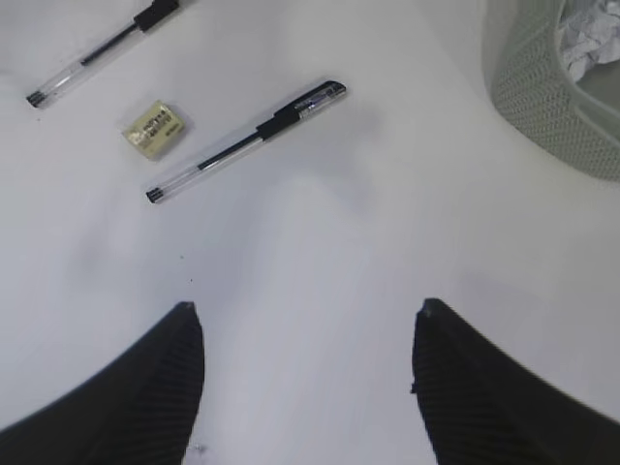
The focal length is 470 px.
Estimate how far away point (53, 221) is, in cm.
29.8
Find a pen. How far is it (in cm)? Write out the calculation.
Position in the image: (332, 91)
Opposite edges: (151, 201), (342, 84)
Span in the image = sqrt((342 - 151)**2 + (201 - 84)**2) = 224 px
True span ~ 14.9 cm
Depth = focal length * true span / span in the image = 470 * 14.9 / 224 = 31.3 cm
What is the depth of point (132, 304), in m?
0.302
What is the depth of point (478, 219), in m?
0.343
